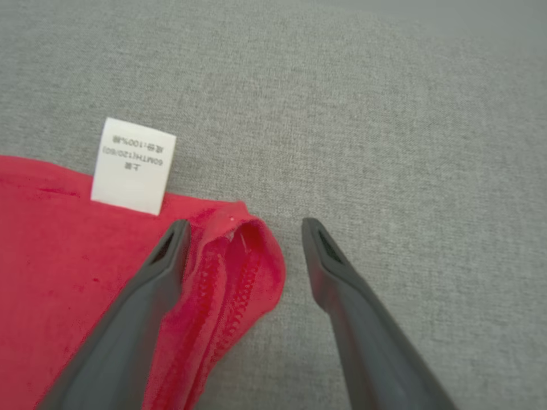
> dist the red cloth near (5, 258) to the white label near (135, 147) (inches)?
Approx. 2.5 in
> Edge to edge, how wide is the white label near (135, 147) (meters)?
Approx. 0.026 m
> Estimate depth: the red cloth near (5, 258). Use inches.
Approx. 4.1 in
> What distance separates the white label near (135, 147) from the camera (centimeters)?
Approx. 10.3 cm
